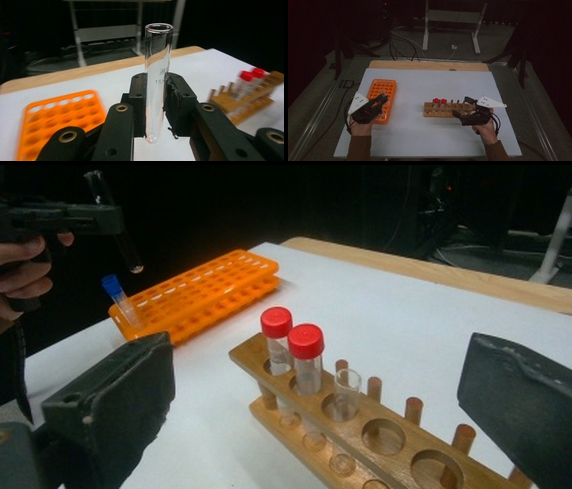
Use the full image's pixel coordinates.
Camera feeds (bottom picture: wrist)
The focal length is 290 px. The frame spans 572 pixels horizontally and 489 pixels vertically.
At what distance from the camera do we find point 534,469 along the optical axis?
67 mm

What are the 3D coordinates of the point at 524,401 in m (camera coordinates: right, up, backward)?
(0.054, -0.017, -0.066)

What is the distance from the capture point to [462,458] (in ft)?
0.466

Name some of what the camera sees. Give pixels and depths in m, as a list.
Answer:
- blue-capped tube (119, 300): 0.345 m

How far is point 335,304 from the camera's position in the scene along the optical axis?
1.397ft

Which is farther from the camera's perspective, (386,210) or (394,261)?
(386,210)

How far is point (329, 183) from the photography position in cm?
150.5

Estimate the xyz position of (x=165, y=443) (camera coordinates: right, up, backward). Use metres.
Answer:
(-0.116, -0.113, -0.283)

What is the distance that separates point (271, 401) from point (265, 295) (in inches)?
9.75

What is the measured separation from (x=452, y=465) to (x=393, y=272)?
411mm

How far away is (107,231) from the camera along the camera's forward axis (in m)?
0.280

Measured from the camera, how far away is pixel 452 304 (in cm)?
37.7

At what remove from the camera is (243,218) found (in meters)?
1.345

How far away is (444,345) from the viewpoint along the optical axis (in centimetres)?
32.2

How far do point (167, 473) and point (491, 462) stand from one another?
263 mm

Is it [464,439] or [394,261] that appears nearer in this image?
[464,439]

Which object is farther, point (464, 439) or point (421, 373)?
point (421, 373)

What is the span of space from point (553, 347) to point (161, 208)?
3.537 ft
